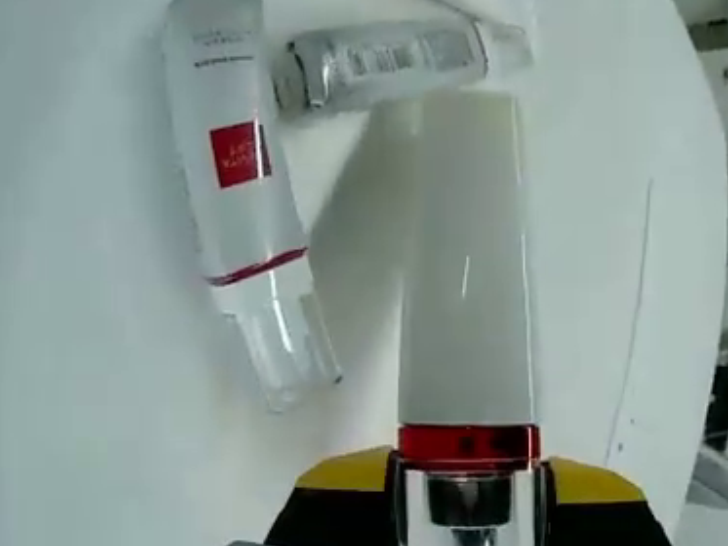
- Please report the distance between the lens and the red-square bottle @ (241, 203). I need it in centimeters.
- about 10.5 centimeters
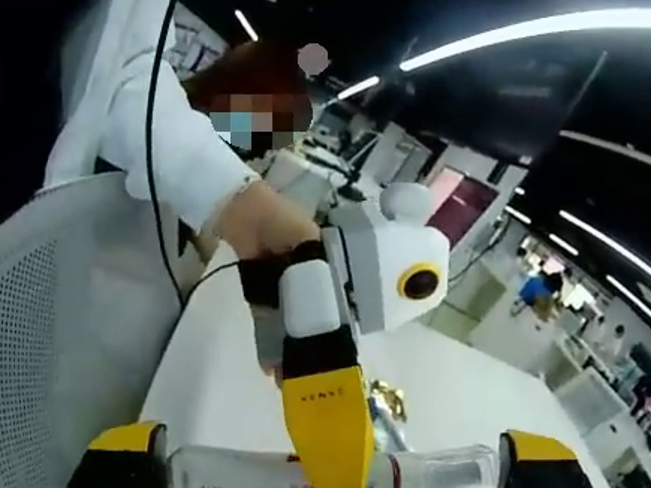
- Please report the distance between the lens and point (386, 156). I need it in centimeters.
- about 523.5 centimeters
